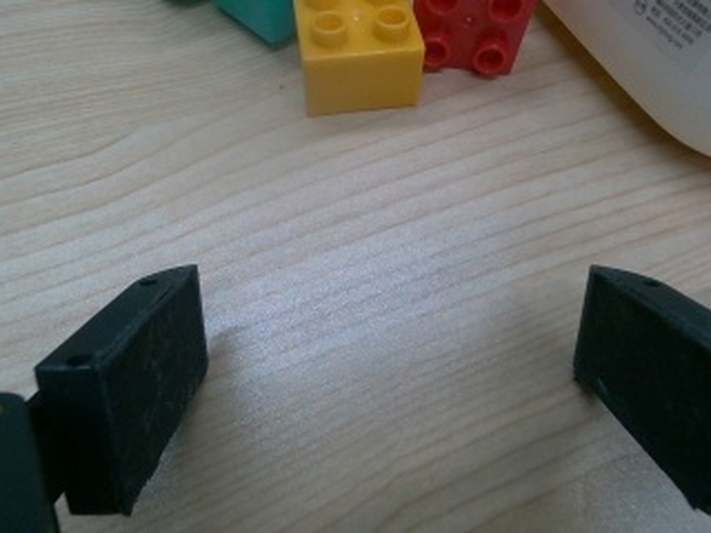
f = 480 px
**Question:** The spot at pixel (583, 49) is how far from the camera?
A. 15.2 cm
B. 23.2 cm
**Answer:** A.

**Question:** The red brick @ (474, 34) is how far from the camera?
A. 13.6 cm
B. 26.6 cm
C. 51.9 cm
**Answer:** A.

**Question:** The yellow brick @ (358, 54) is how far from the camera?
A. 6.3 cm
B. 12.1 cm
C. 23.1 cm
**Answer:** B.

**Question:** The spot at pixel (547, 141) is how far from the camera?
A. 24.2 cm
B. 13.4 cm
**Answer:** B.

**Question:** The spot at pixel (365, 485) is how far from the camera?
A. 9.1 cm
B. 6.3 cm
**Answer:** A.

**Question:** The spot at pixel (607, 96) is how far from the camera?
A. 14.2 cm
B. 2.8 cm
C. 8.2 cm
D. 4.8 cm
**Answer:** A.

